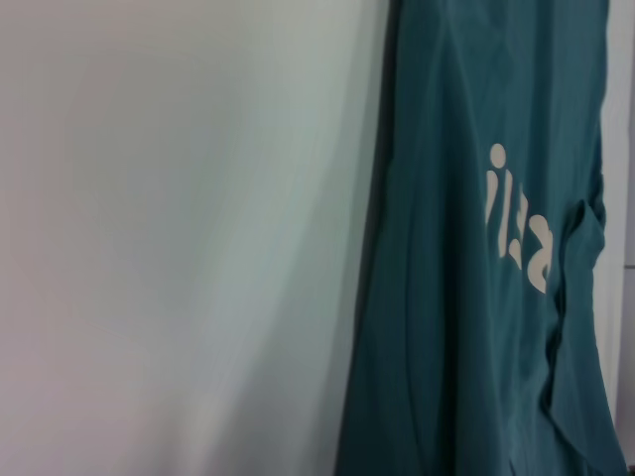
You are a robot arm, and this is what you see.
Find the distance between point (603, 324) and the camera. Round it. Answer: 28 in
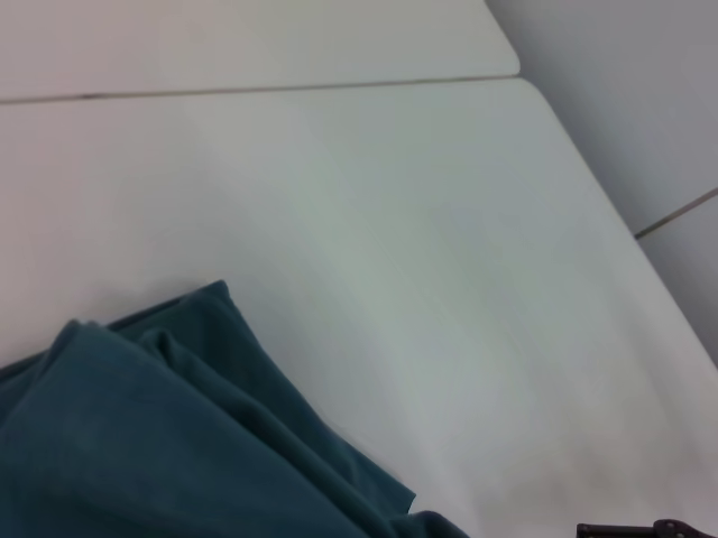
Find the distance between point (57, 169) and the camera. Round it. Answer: 14 in
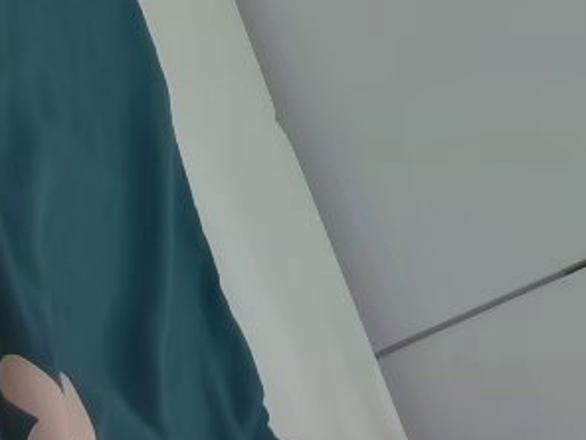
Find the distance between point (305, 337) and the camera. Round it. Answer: 29 in
